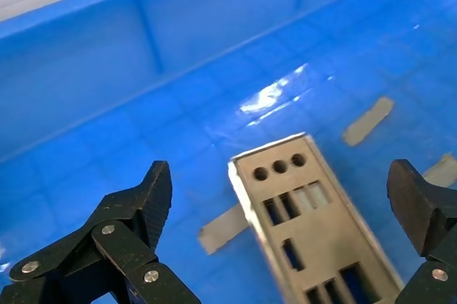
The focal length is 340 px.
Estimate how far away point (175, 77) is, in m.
0.22
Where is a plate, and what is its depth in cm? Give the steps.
Location: (321, 229)
Endpoints: (265, 254), (358, 212)
Size in pixels = sqrt((358 - 265)^2 + (254 - 212)^2) = 102 px
Physical size: about 4.6 cm
Depth = focal length * physical size / size in pixels = 340 * 4.6 / 102 = 15.3 cm
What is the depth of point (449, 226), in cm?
11.1
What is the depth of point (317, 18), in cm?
25.7
